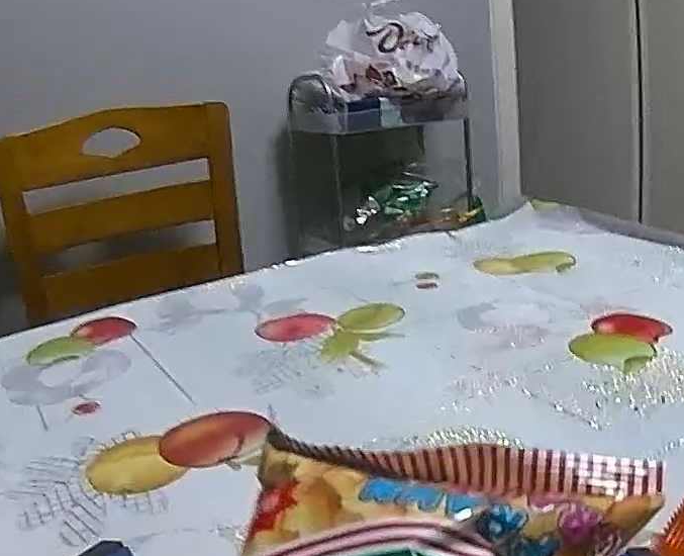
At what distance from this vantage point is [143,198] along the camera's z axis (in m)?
1.29

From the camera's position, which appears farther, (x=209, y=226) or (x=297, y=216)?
(x=297, y=216)

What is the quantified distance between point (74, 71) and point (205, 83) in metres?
0.26

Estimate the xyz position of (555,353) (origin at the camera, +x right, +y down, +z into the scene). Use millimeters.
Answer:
(132, 45, 452)

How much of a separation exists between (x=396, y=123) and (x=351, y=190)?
0.19 meters

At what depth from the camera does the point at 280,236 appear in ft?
5.29

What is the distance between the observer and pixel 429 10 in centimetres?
167.0

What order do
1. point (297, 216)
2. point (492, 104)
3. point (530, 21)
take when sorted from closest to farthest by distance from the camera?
point (297, 216), point (492, 104), point (530, 21)

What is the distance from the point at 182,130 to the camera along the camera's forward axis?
1302mm

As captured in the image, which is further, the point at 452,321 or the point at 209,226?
the point at 209,226

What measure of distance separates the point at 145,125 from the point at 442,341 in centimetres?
95.1

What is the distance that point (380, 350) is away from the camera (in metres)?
0.48

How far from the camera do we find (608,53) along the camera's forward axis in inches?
96.84

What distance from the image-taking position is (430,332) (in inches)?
19.96

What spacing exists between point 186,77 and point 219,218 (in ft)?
1.04

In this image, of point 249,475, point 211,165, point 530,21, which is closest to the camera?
point 249,475

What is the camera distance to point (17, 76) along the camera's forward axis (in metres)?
1.28

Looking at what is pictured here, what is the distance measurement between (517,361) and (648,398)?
0.297 ft

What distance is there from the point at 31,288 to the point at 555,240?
891 mm

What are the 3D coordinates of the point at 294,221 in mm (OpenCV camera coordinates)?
(-102, -121, 1618)

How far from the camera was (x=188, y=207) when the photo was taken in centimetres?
132.5

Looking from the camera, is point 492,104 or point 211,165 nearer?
point 211,165

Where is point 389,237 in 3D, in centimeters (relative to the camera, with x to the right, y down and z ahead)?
(9.5, -8.3, 151.6)
